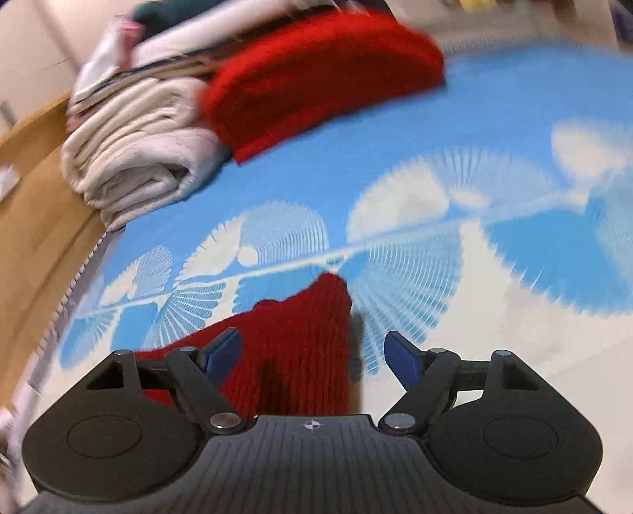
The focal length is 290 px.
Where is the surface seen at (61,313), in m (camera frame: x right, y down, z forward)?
(-0.801, 0.150, 0.681)

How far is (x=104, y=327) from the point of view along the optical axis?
1.619 ft

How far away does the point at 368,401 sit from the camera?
214 mm

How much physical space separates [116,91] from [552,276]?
41.57 inches

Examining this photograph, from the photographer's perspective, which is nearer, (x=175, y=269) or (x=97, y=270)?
(x=175, y=269)

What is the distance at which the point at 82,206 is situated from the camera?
34.05 inches

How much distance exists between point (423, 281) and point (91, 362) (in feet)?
1.914

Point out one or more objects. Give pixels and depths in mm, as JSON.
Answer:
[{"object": "folded bright red garment", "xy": [317, 75], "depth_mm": 551}]

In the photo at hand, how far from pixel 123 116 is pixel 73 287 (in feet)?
1.918

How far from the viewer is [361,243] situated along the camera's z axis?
1.135 feet

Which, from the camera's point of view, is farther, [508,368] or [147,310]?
[147,310]

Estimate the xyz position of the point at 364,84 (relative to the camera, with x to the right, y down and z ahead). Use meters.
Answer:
(0.115, -0.413, 0.577)

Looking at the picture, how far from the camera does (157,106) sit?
653 millimetres

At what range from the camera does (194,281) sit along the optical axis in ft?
1.473

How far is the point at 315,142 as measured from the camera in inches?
24.62

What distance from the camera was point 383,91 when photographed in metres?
0.590

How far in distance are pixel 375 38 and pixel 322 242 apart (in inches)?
18.96

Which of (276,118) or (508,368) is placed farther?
(276,118)
